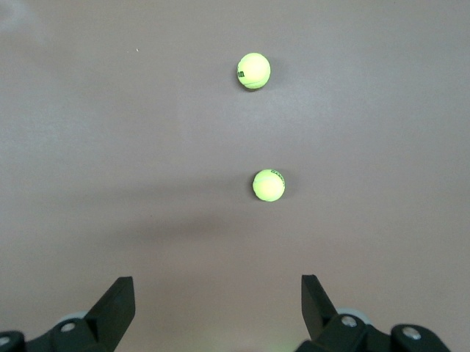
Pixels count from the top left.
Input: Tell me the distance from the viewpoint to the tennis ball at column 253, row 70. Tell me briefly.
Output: Around 548 millimetres.
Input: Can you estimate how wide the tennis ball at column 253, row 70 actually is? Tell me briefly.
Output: Approximately 64 millimetres.
